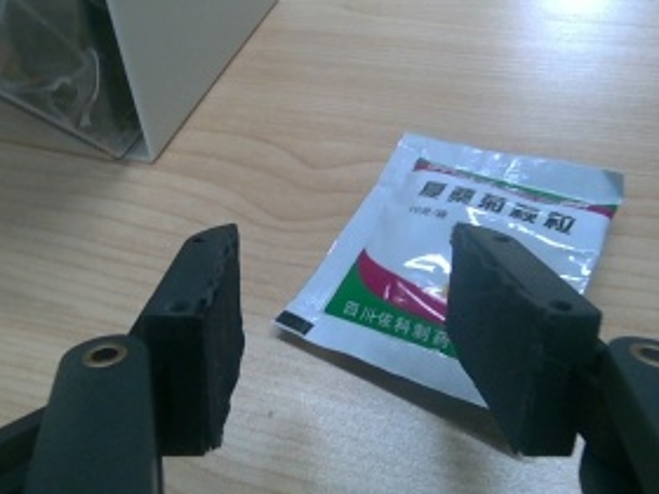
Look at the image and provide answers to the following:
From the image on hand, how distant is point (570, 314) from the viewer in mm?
68

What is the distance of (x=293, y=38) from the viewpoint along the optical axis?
236 millimetres

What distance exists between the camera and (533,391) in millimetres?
72

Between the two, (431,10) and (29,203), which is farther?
(431,10)

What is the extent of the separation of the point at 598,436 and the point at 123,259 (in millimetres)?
145

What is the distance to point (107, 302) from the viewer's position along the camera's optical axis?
0.158m

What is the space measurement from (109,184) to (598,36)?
0.667ft

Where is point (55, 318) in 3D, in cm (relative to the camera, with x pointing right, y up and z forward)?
(-8.6, -2.3, 15.6)

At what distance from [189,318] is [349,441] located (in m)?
0.073

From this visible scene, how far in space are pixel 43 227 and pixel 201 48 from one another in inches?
3.71

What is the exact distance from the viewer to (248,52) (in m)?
0.233

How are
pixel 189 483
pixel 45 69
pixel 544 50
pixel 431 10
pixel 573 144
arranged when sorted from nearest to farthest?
pixel 189 483
pixel 45 69
pixel 573 144
pixel 544 50
pixel 431 10

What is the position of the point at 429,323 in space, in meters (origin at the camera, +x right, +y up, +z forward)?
(0.025, -0.019, 0.132)

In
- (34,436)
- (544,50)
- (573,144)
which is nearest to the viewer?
(34,436)

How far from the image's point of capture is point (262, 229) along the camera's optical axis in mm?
169

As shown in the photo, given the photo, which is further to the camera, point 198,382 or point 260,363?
point 260,363

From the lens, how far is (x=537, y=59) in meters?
0.206

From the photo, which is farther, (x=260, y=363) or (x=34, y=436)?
(x=260, y=363)

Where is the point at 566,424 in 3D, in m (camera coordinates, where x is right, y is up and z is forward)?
(0.033, -0.025, 0.073)

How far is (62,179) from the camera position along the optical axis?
0.638ft

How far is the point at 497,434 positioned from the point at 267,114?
0.467 ft

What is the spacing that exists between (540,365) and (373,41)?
0.191 meters

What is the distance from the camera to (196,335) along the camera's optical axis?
2.77 inches
